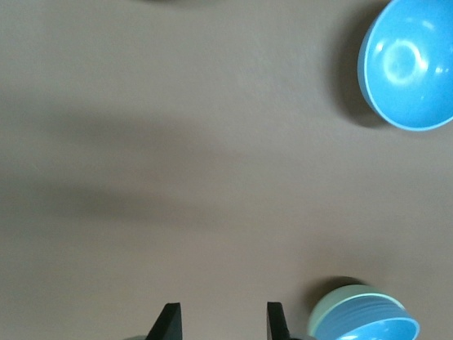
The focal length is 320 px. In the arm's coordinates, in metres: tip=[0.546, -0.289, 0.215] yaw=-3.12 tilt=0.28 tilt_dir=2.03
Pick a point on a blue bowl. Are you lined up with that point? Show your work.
Blue bowl: pixel (427, 49)
Going straight down, the gripper lands at: (211, 188)
Error right in the picture: about 0.243 m
Error up in the picture: about 0.149 m
Picture right, in the arm's axes = (cos(yaw), sin(yaw)) = (cos(-3.12), sin(-3.12)) = (-1.000, -0.022)
Picture up, in the arm's axes = (-sin(yaw), cos(yaw)) = (0.022, -1.000)
Move = error right * picture right + error up * picture up = 0.243 * (-1.000, -0.022) + 0.149 * (0.022, -1.000) = (-0.240, -0.154) m
New position = tip + move = (0.546, -0.289) + (-0.240, -0.154) = (0.306, -0.443) m
Length of the move = sqrt((-0.240)^2 + (-0.154)^2) = 0.285 m
Lined up (within 0.02 m)? 0.285 >= 0.02, so no
